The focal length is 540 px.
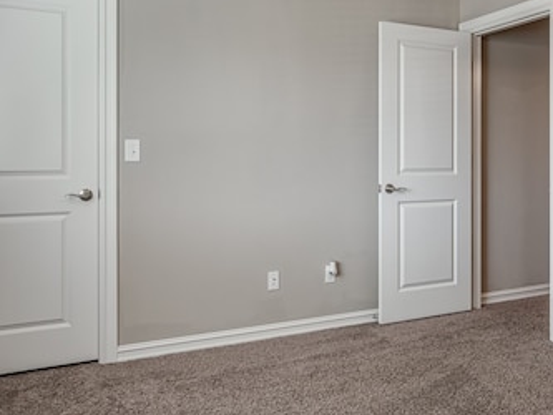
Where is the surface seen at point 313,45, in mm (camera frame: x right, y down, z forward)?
(241, -1051, 3375)

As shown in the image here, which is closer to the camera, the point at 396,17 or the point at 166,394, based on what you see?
the point at 166,394

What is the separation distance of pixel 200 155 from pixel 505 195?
7.98ft

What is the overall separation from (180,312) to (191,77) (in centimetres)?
136

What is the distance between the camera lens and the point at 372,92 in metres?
3.58

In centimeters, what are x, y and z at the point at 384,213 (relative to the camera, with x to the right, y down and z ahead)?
(72, 3, 352)

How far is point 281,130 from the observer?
3.35 meters

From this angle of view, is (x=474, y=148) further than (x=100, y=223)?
Yes

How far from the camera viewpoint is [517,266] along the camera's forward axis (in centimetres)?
417

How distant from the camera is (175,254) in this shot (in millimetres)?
3163

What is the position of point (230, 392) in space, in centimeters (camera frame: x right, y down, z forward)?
(-21, 86, 266)

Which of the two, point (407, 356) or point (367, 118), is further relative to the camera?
point (367, 118)

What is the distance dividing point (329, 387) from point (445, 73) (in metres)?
2.24

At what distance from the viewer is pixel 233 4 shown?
3.16m

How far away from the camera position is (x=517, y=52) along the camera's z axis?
4.06 meters

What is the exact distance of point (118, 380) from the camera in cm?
284

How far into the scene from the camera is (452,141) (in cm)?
369

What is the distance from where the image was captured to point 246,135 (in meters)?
3.26

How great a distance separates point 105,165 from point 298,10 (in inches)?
59.3

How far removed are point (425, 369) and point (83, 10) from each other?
2.62m

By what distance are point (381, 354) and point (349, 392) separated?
0.53m
